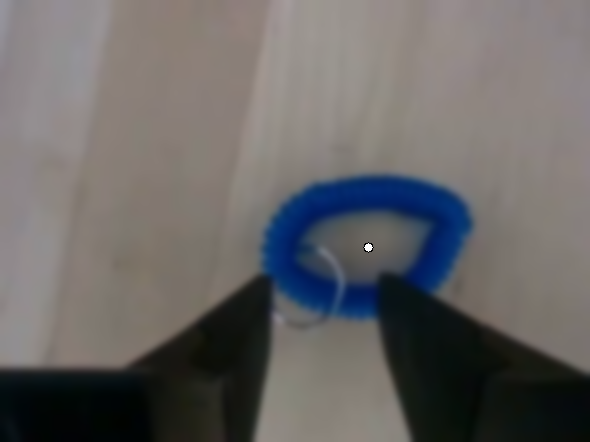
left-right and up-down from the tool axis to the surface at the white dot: Right 1.3 centimeters / up 0.9 centimeters
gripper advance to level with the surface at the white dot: 1.3 centimeters
